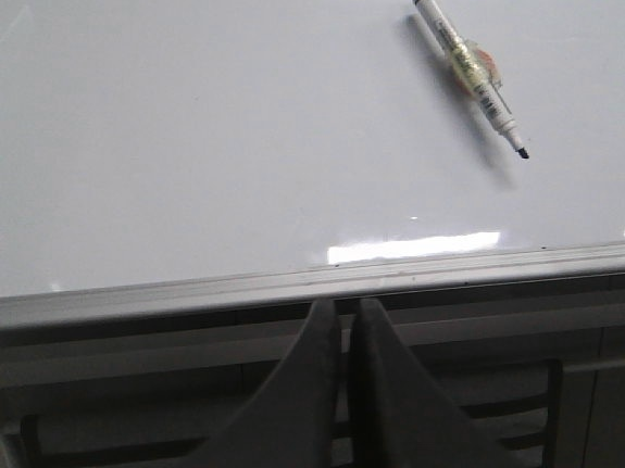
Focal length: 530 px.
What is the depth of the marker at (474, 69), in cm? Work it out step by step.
Real size ≈ 2.0 cm
Edges: (458, 80), (485, 64)
Size in pixels = √((485 − 458)² + (80 − 64)²) = 31 px
Depth = focal length × real size / size in pixels = 530 × 2.0 / 31 = 34.2 cm
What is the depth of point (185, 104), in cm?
35.5
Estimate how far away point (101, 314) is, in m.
0.324
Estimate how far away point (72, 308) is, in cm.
32.3
